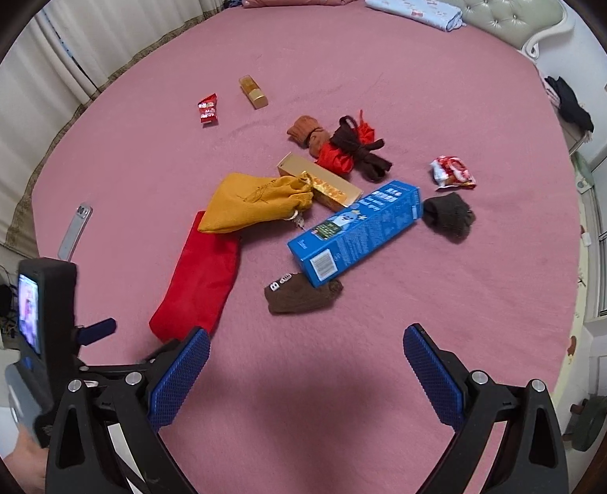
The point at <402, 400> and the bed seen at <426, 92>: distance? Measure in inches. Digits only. 23.1
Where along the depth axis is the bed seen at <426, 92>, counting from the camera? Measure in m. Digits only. 0.413
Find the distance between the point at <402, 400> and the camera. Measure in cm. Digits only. 23.2
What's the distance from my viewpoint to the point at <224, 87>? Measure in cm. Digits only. 47.7
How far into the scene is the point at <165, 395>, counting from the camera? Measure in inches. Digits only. 2.7
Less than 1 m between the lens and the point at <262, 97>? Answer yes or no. yes
